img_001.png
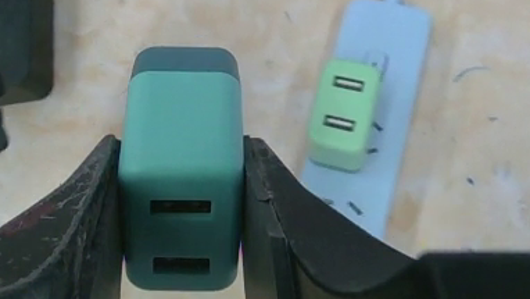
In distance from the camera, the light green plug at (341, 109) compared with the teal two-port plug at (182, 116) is farther.
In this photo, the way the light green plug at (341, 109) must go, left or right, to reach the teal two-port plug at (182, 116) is left.
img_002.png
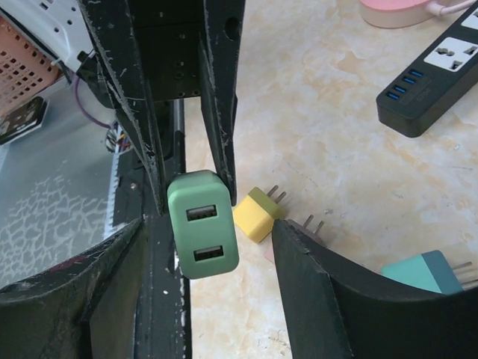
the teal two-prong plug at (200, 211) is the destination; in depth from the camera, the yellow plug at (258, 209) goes closer
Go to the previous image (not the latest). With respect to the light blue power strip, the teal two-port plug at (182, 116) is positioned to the left in the frame.
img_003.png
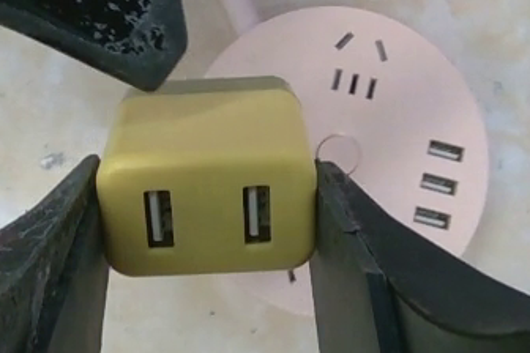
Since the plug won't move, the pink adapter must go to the left in the image to meet it.
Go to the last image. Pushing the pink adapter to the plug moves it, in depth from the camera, closer
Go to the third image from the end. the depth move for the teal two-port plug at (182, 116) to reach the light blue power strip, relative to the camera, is farther
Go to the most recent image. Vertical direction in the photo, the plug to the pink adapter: up.
